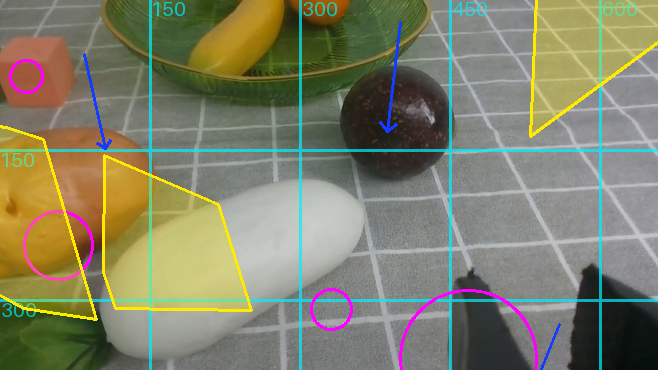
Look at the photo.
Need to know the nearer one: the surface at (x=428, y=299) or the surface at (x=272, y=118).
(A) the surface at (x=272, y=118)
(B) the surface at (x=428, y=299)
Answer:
B
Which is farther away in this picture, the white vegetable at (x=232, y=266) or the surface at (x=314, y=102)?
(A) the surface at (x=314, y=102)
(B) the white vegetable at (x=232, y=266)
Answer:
A
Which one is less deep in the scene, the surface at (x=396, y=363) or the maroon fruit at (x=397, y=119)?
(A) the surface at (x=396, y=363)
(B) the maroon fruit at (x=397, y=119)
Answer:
A
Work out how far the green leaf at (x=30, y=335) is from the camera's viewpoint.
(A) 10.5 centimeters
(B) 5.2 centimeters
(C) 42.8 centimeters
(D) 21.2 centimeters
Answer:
D
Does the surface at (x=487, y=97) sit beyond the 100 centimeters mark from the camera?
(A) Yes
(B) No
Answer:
B
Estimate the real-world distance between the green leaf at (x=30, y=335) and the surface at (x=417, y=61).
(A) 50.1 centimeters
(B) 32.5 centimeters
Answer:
B
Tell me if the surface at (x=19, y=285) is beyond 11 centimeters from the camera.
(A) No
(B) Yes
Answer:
B
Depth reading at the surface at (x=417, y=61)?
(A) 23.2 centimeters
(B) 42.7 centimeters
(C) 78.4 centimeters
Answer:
B
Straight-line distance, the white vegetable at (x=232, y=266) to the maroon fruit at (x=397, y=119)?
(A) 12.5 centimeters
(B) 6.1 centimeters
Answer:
A
